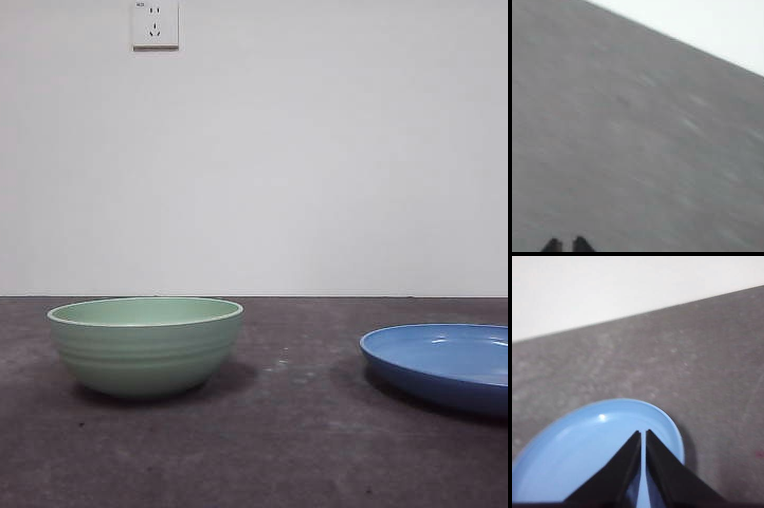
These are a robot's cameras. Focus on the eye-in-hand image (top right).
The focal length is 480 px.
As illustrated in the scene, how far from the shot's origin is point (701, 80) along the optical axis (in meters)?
0.637

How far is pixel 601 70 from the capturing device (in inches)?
20.61

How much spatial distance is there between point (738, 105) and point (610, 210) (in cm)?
32.9

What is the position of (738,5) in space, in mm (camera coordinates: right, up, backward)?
(140, 171, -716)

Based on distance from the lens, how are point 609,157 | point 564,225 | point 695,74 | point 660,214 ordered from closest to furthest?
point 564,225
point 660,214
point 609,157
point 695,74

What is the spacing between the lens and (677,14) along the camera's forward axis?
28.20 inches

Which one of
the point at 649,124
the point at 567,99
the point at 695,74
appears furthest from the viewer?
the point at 695,74

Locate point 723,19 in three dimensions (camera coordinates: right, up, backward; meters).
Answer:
(0.121, 0.154, -0.724)

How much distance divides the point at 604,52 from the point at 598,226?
29.8cm

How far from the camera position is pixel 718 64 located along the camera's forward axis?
0.721 m

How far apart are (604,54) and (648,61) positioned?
0.069 metres

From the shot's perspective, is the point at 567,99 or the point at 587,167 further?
the point at 567,99

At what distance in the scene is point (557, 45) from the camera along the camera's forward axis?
20.67 inches

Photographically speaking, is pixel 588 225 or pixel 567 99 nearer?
pixel 588 225

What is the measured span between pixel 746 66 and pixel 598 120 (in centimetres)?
39.7

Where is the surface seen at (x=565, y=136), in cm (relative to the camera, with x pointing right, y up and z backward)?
(-5.9, -0.8, -38.3)

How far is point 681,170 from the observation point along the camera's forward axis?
16.75 inches

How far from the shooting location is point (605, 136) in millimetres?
412

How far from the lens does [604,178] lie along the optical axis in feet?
1.189

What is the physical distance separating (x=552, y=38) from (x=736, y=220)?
0.929 feet

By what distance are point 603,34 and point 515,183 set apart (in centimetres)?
35.0

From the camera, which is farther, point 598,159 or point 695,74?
point 695,74

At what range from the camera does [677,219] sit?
36.4 cm
